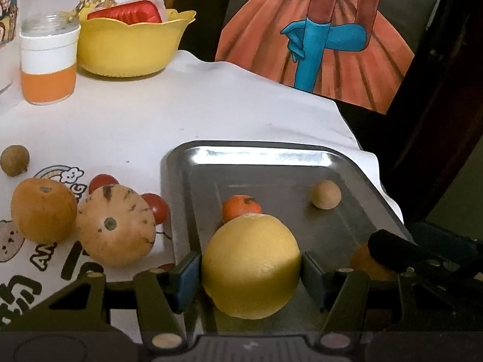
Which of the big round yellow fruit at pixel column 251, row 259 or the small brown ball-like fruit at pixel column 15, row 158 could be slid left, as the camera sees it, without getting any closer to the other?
the small brown ball-like fruit
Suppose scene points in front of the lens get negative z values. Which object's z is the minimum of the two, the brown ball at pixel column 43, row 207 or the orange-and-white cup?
the orange-and-white cup
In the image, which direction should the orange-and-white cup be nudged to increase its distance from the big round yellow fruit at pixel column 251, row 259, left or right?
left
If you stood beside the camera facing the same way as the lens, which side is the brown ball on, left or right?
left
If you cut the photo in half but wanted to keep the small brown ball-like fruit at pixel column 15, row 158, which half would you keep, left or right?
left
